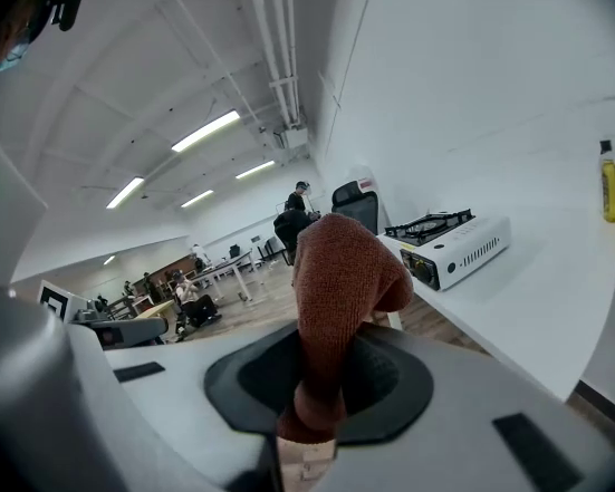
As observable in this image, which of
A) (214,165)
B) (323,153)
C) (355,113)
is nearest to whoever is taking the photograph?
(355,113)

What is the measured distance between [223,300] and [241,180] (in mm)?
3420

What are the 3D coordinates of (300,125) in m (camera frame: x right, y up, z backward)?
(-0.188, 2.651, -3.217)

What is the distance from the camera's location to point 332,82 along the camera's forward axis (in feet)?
4.77

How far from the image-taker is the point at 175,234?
461.5 centimetres

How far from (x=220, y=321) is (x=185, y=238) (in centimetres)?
375.5

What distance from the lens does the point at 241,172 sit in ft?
14.95

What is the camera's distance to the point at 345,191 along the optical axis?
1447 mm

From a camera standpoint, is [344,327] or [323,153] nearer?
[344,327]

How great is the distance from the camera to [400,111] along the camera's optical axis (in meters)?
0.81

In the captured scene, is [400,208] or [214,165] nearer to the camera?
[400,208]

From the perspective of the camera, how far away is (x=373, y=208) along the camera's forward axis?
50.69 inches

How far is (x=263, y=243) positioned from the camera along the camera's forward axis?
196.40 inches

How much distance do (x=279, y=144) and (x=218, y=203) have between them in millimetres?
2569

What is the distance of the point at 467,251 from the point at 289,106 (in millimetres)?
3194

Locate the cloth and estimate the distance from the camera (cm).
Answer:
(336, 276), 8.5 cm

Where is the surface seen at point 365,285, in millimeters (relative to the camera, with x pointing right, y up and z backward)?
(30, -21, -84)

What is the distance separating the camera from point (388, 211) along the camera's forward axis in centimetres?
166.0
